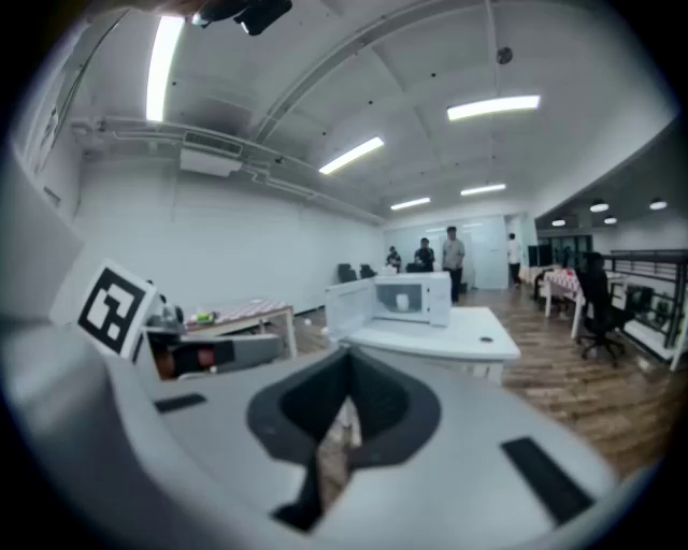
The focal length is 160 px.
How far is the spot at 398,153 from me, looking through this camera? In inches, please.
132.0 inches
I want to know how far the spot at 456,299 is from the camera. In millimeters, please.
3316 millimeters
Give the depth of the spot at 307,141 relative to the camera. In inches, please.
108.9 inches
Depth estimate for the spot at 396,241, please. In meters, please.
6.179 meters
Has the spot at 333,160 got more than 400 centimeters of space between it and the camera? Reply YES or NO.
NO
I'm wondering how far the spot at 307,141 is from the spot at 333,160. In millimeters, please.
1119 millimeters
